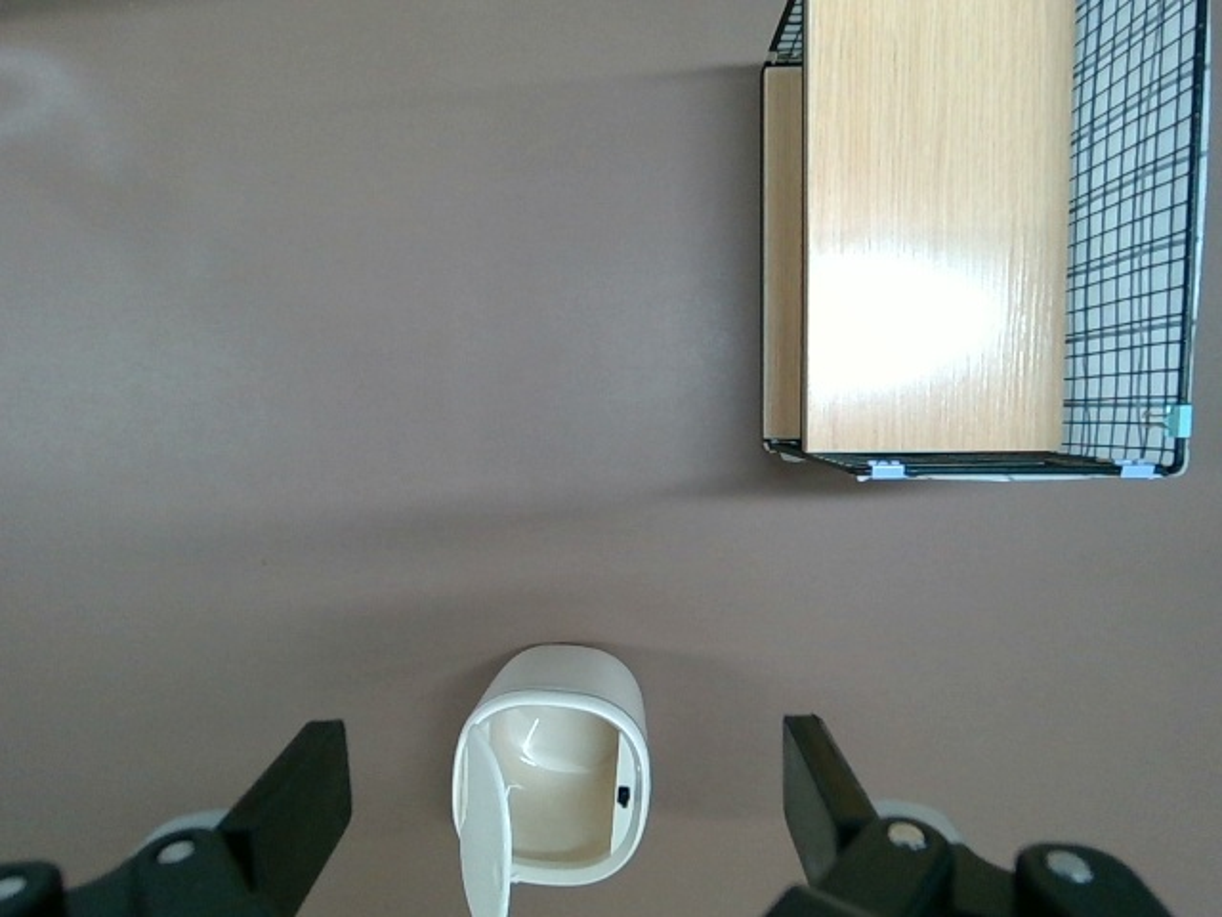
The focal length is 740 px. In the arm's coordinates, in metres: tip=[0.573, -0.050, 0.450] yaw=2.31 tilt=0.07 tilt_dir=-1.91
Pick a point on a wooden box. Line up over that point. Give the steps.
Wooden box: at (938, 228)
Where the gripper would land: (630, 488)
Offset right in the picture ≈ 0.194 m
Offset up in the picture ≈ 0.171 m
Picture right, in the arm's axes = (cos(yaw), sin(yaw)) = (cos(2.31), sin(2.31)) = (-0.674, 0.739)
Picture up, in the arm's axes = (-sin(yaw), cos(yaw)) = (-0.739, -0.674)
Move = offset right × picture right + offset up × picture up = 0.194 × (-0.674, 0.739) + 0.171 × (-0.739, -0.674) = (-0.257, 0.028) m
New position = tip + move = (0.573, -0.050) + (-0.257, 0.028) = (0.316, -0.022) m
Distance to move = √((-0.257)² + 0.028²) = 0.259 m
Lined up before the move (within 0.02 m)? 0.259 ≥ 0.02, so no
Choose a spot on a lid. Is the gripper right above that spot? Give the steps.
Lid: at (482, 826)
Where the gripper would land: (630, 488)
Offset right in the picture ≈ -0.099 m
Offset up in the picture ≈ -0.206 m
Picture right, in the arm's axes = (cos(yaw), sin(yaw)) = (cos(2.31), sin(2.31)) = (-0.674, 0.739)
Picture up, in the arm's axes = (-sin(yaw), cos(yaw)) = (-0.739, -0.674)
Move = offset right × picture right + offset up × picture up = -0.099 × (-0.674, 0.739) + (-0.206) × (-0.739, -0.674) = (0.219, 0.066) m
New position = tip + move = (0.573, -0.050) + (0.219, 0.066) = (0.792, 0.016) m
Distance to move = √(0.219² + 0.066²) = 0.229 m
Lined up (within 0.02 m)? 0.229 ≥ 0.02, so no
